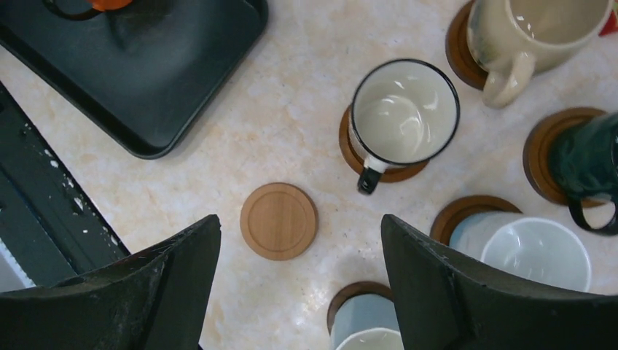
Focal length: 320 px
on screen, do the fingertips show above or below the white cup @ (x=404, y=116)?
In the camera image, the fingertips are below the white cup @ (x=404, y=116).
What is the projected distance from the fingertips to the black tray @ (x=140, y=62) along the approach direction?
Approx. 28.0cm.
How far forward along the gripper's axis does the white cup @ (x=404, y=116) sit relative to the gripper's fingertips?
19.9cm forward.
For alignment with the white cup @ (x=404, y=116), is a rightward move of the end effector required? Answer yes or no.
yes
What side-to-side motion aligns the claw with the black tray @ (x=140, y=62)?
I'd say 20.6cm to the left.
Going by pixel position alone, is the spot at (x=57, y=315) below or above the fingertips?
The spot at (x=57, y=315) appears below the fingertips in the image.
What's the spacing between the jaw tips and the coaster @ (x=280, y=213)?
Close to 21.9cm.
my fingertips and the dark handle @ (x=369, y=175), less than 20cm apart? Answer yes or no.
yes
